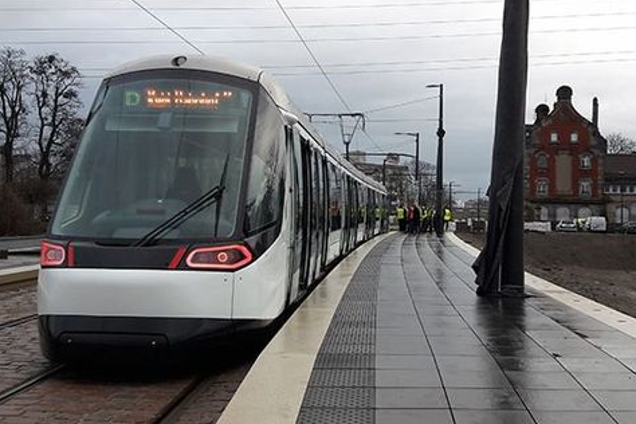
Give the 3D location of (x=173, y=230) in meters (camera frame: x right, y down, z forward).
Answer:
(-1.37, 0.17, 7.62)

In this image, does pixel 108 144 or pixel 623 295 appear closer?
pixel 108 144

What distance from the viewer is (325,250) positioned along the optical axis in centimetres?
1588

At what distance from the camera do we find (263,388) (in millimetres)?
6240

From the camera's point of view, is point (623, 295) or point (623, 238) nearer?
point (623, 295)

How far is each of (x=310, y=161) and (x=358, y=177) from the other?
1453cm

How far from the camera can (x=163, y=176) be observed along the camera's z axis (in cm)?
799

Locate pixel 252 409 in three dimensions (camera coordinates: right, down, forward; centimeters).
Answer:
(-46, 140, 567)

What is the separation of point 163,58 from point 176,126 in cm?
92

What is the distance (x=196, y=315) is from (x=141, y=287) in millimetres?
557

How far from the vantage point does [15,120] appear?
61514 millimetres

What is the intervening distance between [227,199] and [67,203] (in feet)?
5.26

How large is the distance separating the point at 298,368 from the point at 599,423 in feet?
8.35

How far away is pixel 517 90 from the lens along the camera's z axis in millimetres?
11921

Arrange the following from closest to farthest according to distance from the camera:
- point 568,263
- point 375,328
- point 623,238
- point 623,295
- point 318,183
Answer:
point 375,328 < point 318,183 < point 623,295 < point 568,263 < point 623,238

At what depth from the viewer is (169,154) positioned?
8.11 metres

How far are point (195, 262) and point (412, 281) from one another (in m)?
8.14

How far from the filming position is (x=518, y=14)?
11.9 meters

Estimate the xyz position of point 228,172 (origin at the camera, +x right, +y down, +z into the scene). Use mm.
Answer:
(-899, -399, 8043)

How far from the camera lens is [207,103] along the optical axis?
8373 mm

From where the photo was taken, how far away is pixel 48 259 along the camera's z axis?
752cm

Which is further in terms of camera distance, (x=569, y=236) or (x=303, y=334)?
(x=569, y=236)

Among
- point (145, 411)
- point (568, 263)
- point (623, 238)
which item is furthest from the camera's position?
point (623, 238)
